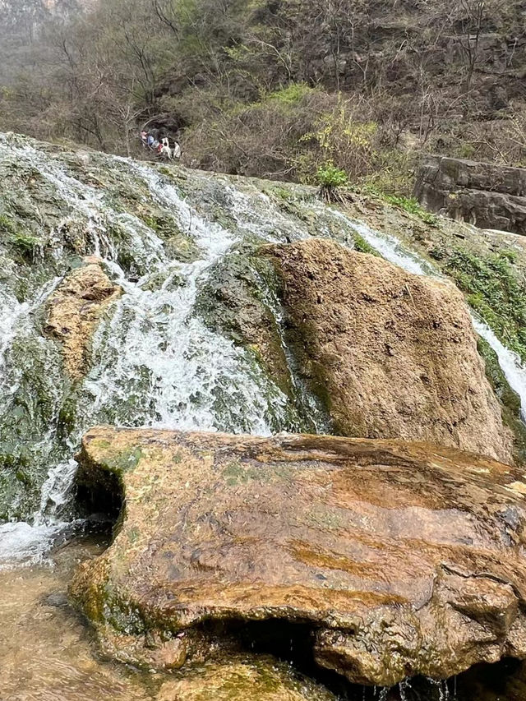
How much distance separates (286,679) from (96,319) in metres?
4.12

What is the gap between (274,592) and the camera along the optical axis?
238 centimetres

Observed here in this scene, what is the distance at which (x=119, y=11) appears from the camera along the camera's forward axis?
30.8 m

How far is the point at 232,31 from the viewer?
2603cm

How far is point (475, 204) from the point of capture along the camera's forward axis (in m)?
12.0

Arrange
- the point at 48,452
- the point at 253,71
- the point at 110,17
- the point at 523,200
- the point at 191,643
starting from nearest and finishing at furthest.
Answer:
the point at 191,643 < the point at 48,452 < the point at 523,200 < the point at 253,71 < the point at 110,17

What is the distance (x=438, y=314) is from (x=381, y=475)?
11.3ft

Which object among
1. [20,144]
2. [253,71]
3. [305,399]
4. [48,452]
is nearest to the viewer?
[48,452]

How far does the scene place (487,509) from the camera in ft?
9.65

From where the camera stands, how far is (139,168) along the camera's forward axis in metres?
9.16

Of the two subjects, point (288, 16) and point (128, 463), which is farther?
point (288, 16)

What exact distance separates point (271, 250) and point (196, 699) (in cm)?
505

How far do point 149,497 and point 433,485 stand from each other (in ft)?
5.92

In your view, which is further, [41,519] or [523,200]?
[523,200]

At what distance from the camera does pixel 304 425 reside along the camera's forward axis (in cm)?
518

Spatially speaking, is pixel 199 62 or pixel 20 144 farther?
pixel 199 62

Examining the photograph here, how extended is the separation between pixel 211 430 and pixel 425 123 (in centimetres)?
1838

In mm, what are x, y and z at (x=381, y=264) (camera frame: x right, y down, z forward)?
(1523, -1107, 6270)

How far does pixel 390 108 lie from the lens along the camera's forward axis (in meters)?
19.3

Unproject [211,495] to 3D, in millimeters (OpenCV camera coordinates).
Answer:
(-317, 894, 3020)

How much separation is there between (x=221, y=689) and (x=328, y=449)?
5.80ft

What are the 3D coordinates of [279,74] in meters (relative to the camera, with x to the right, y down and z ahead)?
(0.82, -13.49, 23.88)

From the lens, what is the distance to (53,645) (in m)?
2.21
